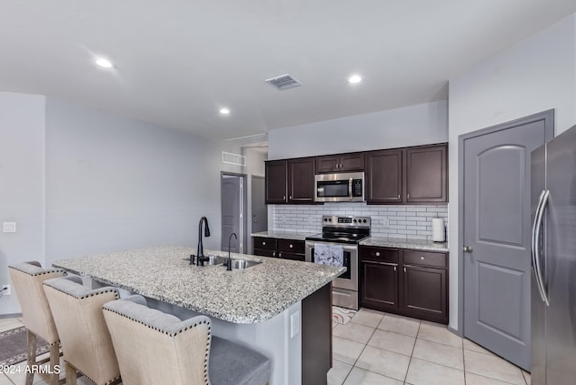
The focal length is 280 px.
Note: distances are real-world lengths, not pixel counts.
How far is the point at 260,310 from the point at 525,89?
2.69 meters

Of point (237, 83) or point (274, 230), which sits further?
point (274, 230)

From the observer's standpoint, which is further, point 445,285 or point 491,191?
point 445,285

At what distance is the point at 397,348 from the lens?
9.03ft

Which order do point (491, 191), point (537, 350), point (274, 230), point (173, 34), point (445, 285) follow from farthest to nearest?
point (274, 230) > point (445, 285) > point (491, 191) > point (173, 34) > point (537, 350)

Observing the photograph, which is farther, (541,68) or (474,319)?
(474,319)

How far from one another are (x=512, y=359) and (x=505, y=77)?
7.98 feet

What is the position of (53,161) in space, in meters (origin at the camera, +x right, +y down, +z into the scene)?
(-2.89, -0.38, 3.48)

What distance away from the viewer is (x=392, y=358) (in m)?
2.58

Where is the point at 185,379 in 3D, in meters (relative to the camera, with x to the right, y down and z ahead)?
(-0.38, 0.69, 1.05)

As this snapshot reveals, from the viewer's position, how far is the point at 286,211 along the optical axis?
504cm

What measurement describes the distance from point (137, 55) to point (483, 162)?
10.8 ft

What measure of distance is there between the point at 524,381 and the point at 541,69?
2433mm

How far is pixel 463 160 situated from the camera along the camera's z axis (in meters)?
2.92

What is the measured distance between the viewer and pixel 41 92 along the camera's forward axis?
10.8ft

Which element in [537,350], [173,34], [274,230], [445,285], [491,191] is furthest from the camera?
[274,230]

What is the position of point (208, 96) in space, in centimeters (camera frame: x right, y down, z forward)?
(-97, -117, 344)

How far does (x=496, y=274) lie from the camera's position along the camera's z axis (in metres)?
2.57

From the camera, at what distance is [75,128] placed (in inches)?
146

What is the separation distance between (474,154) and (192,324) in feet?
9.57

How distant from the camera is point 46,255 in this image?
342 cm

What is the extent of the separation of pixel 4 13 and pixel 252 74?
182 centimetres

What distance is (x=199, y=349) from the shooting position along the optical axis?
3.58 ft
